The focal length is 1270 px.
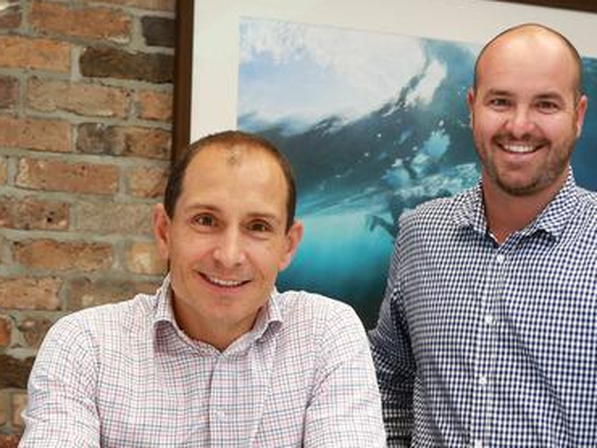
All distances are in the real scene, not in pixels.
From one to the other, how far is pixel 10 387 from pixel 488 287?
3.48ft

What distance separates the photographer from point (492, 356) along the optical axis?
2.13m

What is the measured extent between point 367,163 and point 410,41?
31 cm

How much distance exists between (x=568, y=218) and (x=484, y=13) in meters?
0.96

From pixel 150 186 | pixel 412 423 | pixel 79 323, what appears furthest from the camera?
pixel 150 186

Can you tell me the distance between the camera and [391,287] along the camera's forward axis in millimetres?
2388

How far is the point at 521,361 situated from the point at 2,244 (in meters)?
1.16

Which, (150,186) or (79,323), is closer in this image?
(79,323)

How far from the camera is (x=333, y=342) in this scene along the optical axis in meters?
1.90

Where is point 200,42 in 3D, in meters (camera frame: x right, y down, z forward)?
(-0.21, -0.39, 2.79)

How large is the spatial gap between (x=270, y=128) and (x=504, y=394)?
0.97m

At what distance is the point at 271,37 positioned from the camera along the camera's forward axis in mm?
2853

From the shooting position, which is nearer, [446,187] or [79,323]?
[79,323]

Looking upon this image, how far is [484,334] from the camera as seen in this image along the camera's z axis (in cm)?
214

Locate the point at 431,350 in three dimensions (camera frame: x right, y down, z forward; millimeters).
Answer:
(233, 222, 2205)

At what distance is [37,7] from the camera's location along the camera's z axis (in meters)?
2.74

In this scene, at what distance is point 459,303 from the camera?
2193mm

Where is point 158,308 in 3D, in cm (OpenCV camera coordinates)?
(-20, 12, 185)

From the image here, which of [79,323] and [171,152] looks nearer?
[79,323]

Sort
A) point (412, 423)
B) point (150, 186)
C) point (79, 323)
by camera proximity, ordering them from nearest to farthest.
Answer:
point (79, 323), point (412, 423), point (150, 186)

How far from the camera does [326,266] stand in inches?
112

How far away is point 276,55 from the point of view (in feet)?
9.37

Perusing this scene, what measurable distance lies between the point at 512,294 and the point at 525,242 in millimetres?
100
